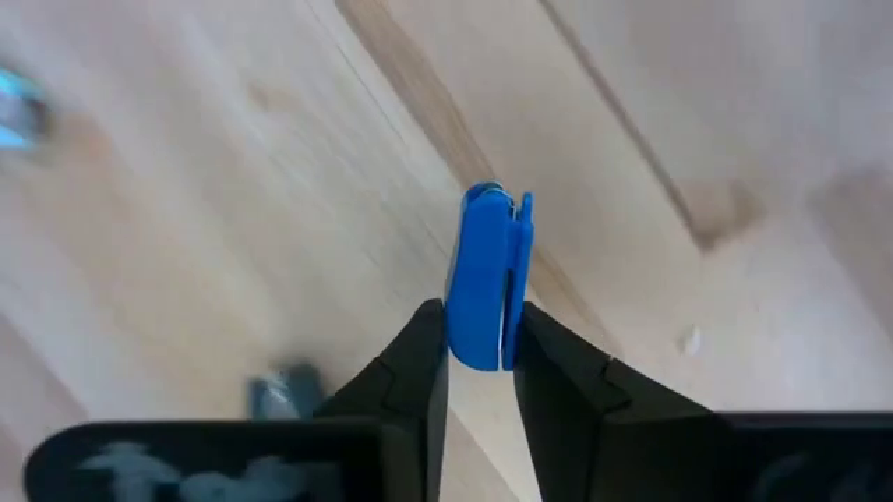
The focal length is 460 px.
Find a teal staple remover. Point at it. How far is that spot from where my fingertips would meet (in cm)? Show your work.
Where the fingertips would meet: at (487, 329), depth ≈ 10.9 cm
Teal staple remover: at (491, 258), depth ≈ 9.3 cm
Forward = object depth - fingertip depth = 9.3 - 10.9 = -1.6 cm
Right of the fingertips ≈ -0.1 cm
Down from the fingertips ≈ -1.7 cm
Straight-line distance = √(forward² + right² + down²) = √((-1.6)² + (-0.1)² + (-1.7)²) = 2.3 cm
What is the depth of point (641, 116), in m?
0.116
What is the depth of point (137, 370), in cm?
17.2
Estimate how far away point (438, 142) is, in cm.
12.9
